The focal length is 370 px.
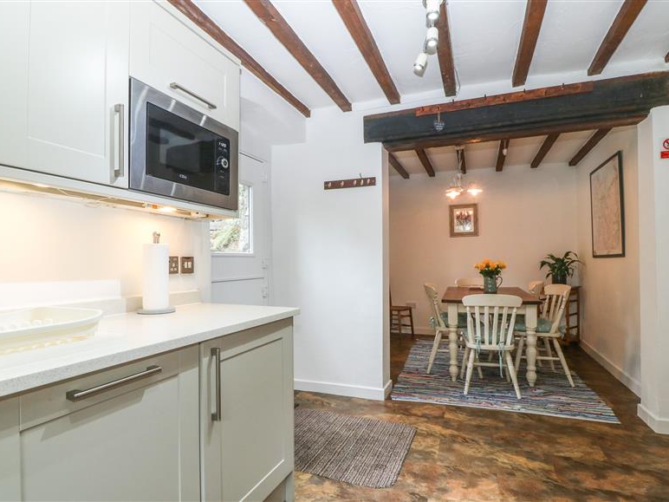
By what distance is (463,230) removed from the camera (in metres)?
5.78

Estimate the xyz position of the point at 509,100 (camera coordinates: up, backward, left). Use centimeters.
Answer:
(114, -277, -132)

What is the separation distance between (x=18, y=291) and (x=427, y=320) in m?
5.40

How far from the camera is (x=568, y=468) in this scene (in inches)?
81.3

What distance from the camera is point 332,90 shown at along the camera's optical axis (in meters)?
2.89

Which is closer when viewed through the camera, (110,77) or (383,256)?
(110,77)

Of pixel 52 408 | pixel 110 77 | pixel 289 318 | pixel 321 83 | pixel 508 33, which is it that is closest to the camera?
pixel 52 408

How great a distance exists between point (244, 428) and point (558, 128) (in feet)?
9.63

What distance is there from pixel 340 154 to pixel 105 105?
86.6 inches

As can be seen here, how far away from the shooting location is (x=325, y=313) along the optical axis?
336cm

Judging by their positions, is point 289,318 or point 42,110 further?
point 289,318

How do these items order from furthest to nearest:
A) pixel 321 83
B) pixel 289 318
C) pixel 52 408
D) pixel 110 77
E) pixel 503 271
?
1. pixel 503 271
2. pixel 321 83
3. pixel 289 318
4. pixel 110 77
5. pixel 52 408

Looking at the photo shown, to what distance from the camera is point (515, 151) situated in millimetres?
4774

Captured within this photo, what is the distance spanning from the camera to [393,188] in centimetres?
621

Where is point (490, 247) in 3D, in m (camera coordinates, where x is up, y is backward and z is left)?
(0.05, -5.63, -2.40)

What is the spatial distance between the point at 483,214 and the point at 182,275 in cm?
487

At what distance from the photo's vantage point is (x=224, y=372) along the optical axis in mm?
1388

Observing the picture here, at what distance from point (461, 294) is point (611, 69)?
2.23 metres

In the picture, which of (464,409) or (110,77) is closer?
(110,77)

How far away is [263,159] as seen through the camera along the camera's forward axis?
11.3 feet

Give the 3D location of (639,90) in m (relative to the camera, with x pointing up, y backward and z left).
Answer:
(1.09, -2.50, -2.08)

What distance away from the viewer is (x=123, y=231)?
5.61 feet

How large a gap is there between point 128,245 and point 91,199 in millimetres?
299
